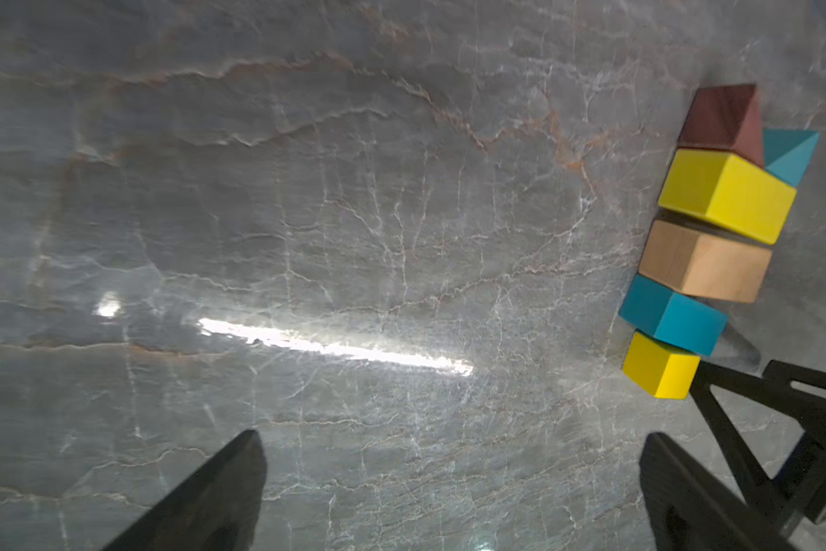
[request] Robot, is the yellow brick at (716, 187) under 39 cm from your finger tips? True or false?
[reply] true
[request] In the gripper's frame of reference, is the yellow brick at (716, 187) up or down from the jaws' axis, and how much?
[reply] up: 2.2 cm
